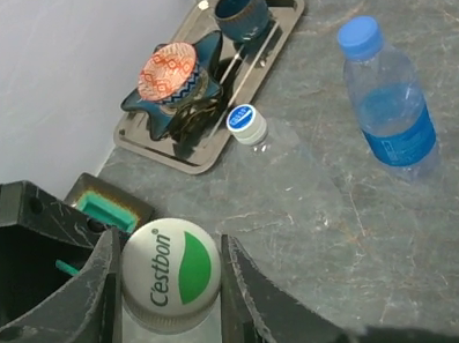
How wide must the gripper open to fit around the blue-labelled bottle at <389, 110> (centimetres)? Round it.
about 6 cm

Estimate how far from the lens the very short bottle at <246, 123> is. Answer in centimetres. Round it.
about 40 cm

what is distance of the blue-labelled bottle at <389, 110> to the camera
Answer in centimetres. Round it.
about 41 cm

